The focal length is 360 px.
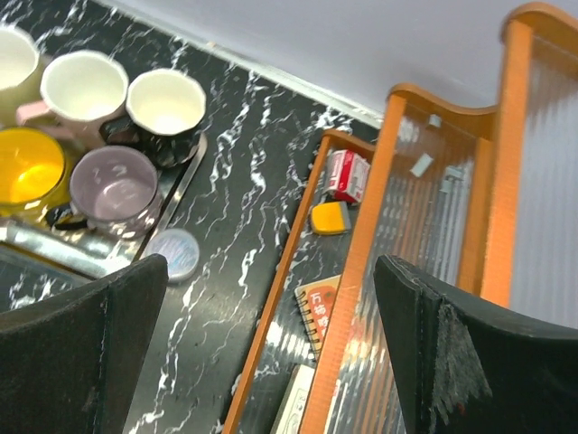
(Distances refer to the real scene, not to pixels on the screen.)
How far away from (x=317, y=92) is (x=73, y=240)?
1.393 ft

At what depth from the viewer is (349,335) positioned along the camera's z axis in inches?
12.88

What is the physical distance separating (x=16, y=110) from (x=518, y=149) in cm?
47.5

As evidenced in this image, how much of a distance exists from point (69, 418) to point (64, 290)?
0.399 metres

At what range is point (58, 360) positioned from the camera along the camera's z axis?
7.5 cm

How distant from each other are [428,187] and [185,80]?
0.995ft

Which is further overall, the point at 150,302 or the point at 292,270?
the point at 292,270

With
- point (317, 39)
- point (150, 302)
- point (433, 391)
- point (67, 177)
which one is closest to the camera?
point (433, 391)

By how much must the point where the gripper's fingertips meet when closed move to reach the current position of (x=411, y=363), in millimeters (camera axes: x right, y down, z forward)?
(46, 28, -40)

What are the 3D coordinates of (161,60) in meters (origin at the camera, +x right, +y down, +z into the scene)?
(-0.196, -0.244, 0.537)

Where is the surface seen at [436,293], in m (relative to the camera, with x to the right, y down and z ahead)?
(0.040, 0.020, 0.097)

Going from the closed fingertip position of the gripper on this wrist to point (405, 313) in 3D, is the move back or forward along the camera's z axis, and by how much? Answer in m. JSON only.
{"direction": "back", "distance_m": 0.035}

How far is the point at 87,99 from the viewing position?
37.6 cm

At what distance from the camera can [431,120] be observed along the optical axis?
1.391 feet

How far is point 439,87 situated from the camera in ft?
1.748

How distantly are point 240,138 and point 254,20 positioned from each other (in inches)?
6.91

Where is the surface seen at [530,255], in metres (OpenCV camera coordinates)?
(0.180, 0.026, 0.263)

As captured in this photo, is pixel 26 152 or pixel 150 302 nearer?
pixel 150 302

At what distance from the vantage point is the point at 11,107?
371mm

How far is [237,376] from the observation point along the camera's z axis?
43.5cm

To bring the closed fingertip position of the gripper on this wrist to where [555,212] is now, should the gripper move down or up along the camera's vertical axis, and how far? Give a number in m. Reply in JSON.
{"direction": "up", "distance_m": 0.023}

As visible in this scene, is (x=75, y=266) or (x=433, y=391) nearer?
(x=433, y=391)

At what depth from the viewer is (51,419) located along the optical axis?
0.246 ft

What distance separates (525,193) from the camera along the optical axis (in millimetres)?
281

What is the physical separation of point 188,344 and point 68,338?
382 mm

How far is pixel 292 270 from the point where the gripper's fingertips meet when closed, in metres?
0.346

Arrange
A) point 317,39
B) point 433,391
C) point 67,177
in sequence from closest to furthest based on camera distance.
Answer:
point 433,391 → point 67,177 → point 317,39
